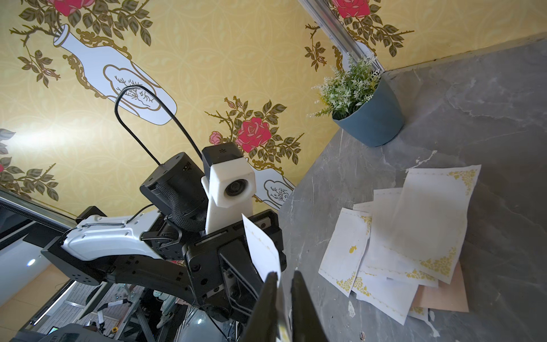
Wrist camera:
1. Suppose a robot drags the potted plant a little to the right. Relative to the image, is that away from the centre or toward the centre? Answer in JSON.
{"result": "away from the centre"}
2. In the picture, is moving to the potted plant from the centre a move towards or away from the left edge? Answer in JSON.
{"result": "away from"}
